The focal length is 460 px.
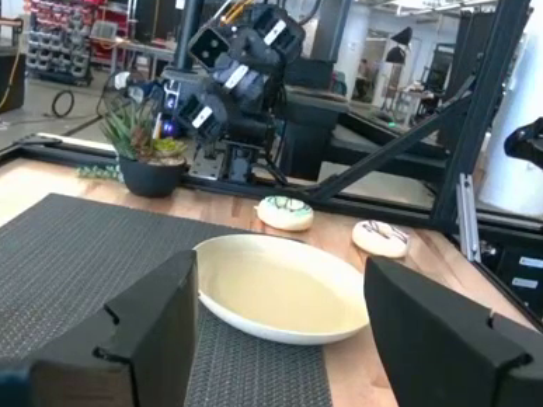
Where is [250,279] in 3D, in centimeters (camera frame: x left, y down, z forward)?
(2.1, 7.3, 43.8)

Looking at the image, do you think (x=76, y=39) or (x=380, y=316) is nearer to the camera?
(x=380, y=316)

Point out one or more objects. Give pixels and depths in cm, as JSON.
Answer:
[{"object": "pale-yellow plate", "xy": [284, 287], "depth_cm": 44.3}]

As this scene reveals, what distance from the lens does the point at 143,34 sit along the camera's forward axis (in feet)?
12.744

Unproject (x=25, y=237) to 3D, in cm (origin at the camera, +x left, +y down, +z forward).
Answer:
(22.8, 3.2, 40.9)

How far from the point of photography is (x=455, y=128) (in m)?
0.702

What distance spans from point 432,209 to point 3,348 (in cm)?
63.6

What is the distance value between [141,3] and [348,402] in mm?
4137

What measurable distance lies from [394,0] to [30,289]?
144.94 inches

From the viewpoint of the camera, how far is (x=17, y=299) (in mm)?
331

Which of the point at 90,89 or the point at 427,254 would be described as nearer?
the point at 427,254

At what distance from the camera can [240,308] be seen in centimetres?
39.5

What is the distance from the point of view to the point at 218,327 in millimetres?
364

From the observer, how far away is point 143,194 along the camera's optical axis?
1.983ft

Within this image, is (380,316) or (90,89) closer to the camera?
(380,316)

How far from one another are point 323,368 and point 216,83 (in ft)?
1.281

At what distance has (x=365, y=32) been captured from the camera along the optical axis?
3575 millimetres

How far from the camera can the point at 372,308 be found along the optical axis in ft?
0.336
